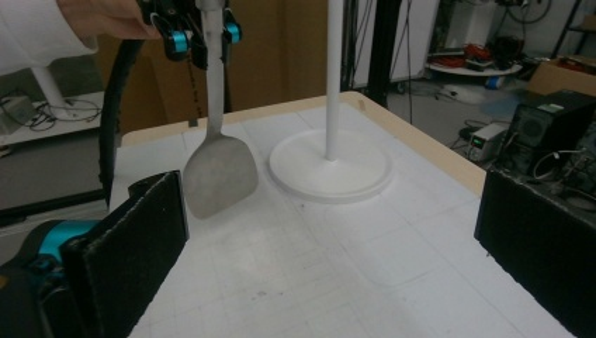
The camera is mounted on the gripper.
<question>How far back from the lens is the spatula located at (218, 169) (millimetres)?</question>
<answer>approx. 352 mm</answer>
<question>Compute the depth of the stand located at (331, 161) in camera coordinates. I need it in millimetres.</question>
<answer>approx. 510 mm</answer>
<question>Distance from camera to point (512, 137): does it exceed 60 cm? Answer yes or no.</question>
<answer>yes</answer>
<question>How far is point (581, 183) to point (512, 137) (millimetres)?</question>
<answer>approx. 357 mm</answer>
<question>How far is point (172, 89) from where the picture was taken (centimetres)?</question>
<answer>approx. 142.5 cm</answer>
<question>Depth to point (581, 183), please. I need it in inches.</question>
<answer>approx. 55.5 in</answer>
